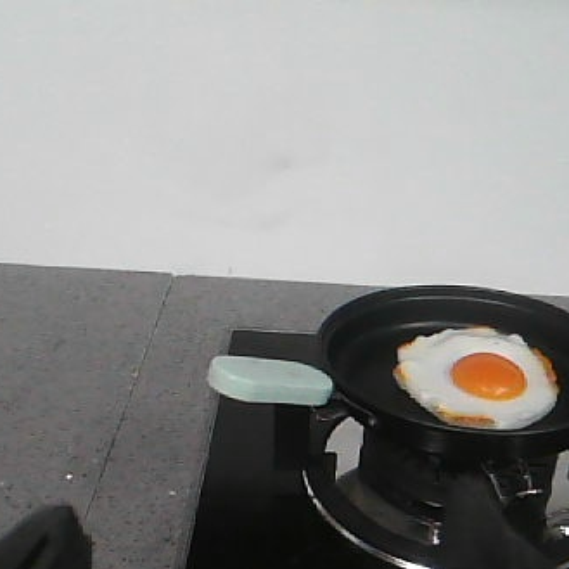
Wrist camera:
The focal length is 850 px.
- In which direction, leftward or rightward from the camera, would a sideways sweep of the pan handle seen at (242, 379) bring it into contact with the fried egg seen at (478, 376)? Return JSON.
- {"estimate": "rightward"}
- If this image were mirrored left-to-right, would the fried egg seen at (478, 376) then be to the right or left of the pan handle seen at (242, 379)? Return JSON.
- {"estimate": "left"}
